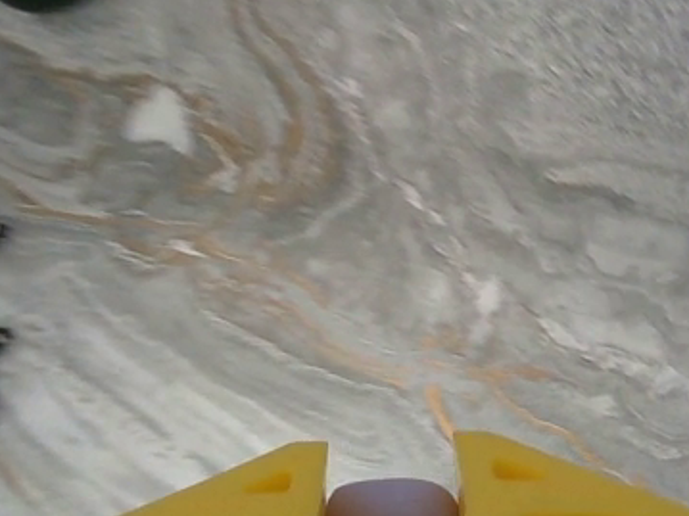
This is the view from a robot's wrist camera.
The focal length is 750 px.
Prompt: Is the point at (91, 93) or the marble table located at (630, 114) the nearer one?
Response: The marble table located at (630, 114)

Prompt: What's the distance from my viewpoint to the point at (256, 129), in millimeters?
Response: 205 mm

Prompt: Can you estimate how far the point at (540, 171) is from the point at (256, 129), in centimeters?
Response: 7.7 cm

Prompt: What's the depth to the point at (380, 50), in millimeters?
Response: 194 mm

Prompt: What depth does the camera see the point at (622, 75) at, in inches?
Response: 6.9 in

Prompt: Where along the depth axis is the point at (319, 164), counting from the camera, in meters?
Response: 0.199 m

